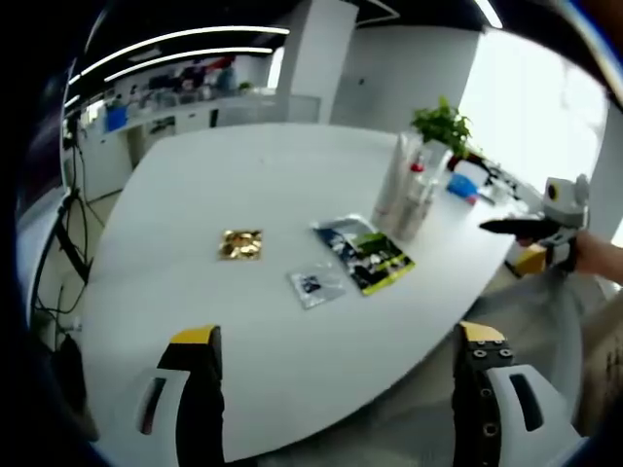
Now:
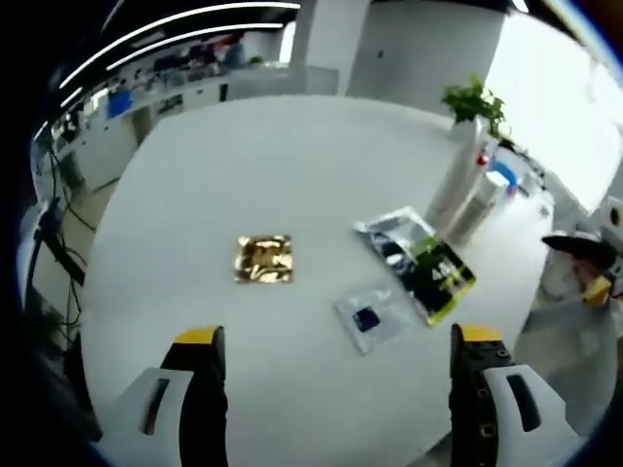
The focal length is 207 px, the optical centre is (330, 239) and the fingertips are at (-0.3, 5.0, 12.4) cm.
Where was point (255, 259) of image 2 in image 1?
[234, 244]
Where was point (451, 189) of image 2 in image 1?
[389, 194]
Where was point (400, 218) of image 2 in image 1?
[349, 220]
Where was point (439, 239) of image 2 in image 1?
[381, 235]
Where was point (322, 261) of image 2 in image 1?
[283, 247]
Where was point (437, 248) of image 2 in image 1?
[378, 240]
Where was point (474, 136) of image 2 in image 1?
[401, 147]
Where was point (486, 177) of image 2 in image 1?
[415, 180]
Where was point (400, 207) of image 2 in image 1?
[351, 212]
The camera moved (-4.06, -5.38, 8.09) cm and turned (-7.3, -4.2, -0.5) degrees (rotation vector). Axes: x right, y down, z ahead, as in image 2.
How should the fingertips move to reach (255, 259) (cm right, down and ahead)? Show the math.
Same point in image 1: (234, 244)
Lens distortion: small
Without the rotation = (234, 244) rotated by (7.3, 4.2, 0.5) degrees = (252, 217)
Parallax in y = 217 − 259 = -42 px
Pixels from centre = 217 − 239 = -22 px
Depth = (focal length × move down − pixels from centre × move ahead) ÷ parallax = (207 × (-5.38) − (-22) × 8.09) ÷ (-42) = (-1113.66 − (-177.98)) ÷ (-42) = -935.68 ÷ (-42) = 22.3 cm
Right of the camera ≈ -8.5 cm
Down from the camera ≈ 2.2 cm
Offset = (right, down, depth) − fingertips = (-8.5, 2.2, 22.3) − (-0.3, 5.0, 12.4) = (-8.2, -2.8, 9.9) cm
If I closed now, would that point be between the fingertips? no
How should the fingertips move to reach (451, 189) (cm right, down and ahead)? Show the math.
Same point in image 1: (389, 194)
Lens distortion: too large to triangulate
Estimated depth ≈ 24.7 cm
Right of the camera ≈ 16.7 cm
Down from the camera ≈ -7.0 cm
Offset = (right, down, depth) − fingertips = (16.7, -7.0, 24.7) − (-0.3, 5.0, 12.4) = (17.0, -12.0, 12.3) cm
If I closed now, would that point be between the fingertips? no
